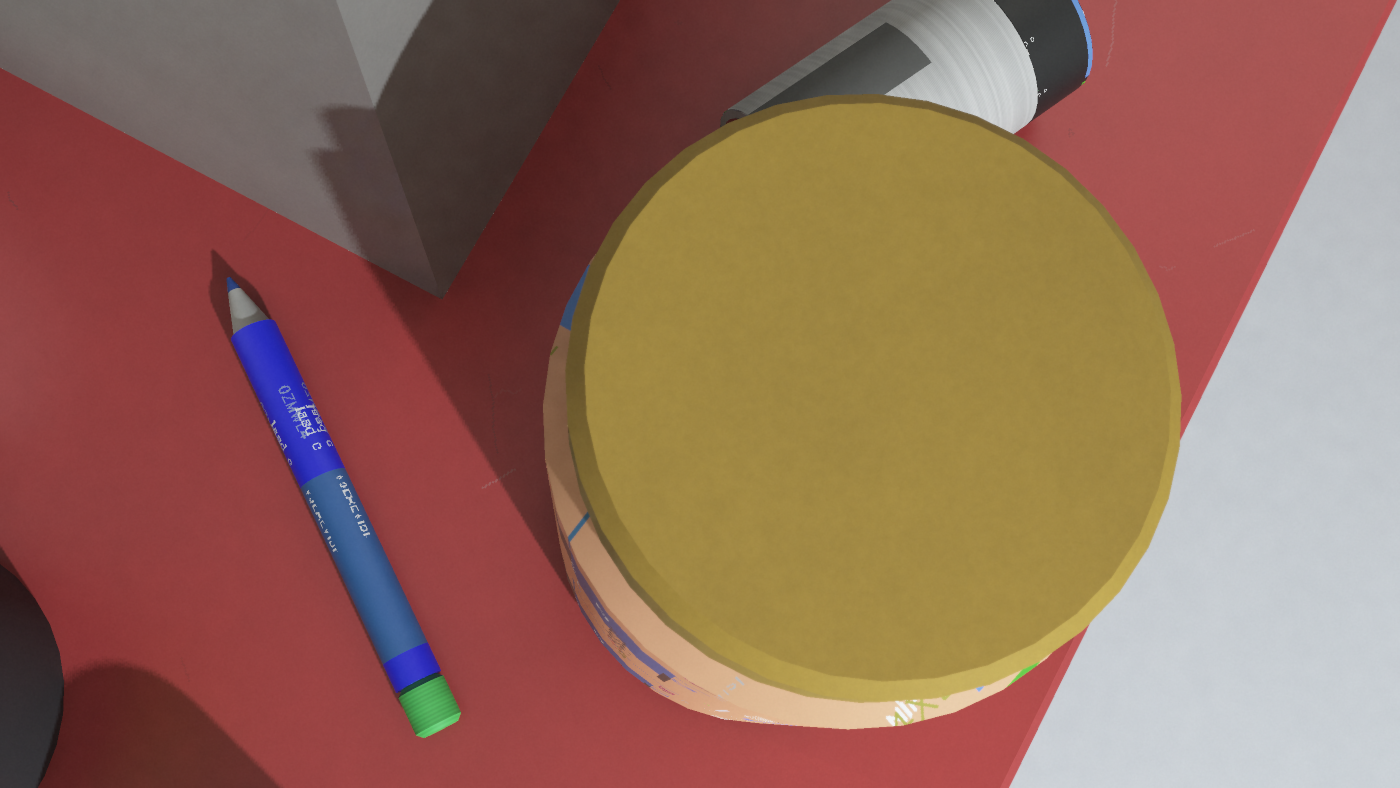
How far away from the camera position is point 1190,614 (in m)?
0.91

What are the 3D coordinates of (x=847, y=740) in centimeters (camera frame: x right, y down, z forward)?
(2.6, 6.1, 24.8)

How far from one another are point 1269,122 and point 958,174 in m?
0.16

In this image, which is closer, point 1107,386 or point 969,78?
point 1107,386

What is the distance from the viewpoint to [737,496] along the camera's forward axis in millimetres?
144

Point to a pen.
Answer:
[341,518]

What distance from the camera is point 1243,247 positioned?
0.28 metres

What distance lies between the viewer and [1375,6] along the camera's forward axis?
0.29 m

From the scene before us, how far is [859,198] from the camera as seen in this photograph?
0.498ft

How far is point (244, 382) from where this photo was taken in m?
0.25

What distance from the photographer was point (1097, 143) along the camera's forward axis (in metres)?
0.28

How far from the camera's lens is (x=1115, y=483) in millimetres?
147

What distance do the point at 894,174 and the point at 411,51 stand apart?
6.7cm

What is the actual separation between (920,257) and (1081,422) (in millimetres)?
24

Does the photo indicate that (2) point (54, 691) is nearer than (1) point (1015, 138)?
No

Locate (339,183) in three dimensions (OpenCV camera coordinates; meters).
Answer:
(-0.056, -0.033, 0.220)

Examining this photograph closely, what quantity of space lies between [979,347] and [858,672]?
0.04 m

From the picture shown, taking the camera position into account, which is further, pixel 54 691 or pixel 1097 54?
pixel 1097 54
